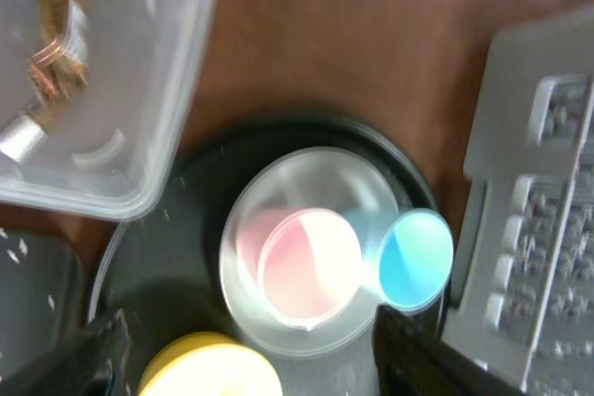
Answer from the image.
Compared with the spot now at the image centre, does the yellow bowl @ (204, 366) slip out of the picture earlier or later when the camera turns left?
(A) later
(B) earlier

A

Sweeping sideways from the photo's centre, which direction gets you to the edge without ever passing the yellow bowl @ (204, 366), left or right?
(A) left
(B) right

B

